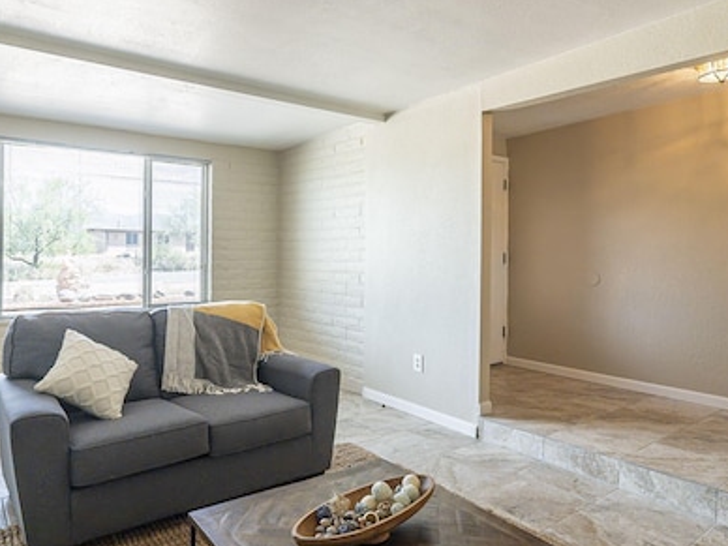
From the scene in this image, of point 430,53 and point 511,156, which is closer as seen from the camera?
point 430,53

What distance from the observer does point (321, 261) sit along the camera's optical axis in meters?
5.14

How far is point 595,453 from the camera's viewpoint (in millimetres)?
3099

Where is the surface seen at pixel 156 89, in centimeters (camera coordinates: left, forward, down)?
(139, 343, -123)

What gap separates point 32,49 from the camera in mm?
2669

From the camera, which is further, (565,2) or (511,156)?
(511,156)

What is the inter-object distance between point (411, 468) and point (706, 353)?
248 centimetres

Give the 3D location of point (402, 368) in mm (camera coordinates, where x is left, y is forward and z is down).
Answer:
(-290, 4287, 740)

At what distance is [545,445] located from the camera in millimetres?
3315

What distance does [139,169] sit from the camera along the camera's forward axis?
4774mm

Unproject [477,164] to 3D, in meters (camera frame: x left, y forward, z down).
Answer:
(-0.76, 3.65, -0.75)

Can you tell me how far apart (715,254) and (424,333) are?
7.20ft

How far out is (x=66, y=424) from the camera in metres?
2.12

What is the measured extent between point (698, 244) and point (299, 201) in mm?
3438

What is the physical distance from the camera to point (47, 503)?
2.07 metres

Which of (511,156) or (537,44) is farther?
(511,156)

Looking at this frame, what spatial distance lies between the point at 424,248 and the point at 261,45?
1891mm

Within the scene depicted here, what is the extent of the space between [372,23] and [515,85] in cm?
117

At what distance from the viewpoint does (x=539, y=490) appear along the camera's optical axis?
2950 millimetres

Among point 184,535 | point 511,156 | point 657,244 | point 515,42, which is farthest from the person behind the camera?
point 511,156

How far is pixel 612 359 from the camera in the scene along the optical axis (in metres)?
4.67

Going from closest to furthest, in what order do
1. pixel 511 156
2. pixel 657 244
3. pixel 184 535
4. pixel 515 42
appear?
pixel 184 535 < pixel 515 42 < pixel 657 244 < pixel 511 156

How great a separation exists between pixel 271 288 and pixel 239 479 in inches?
124
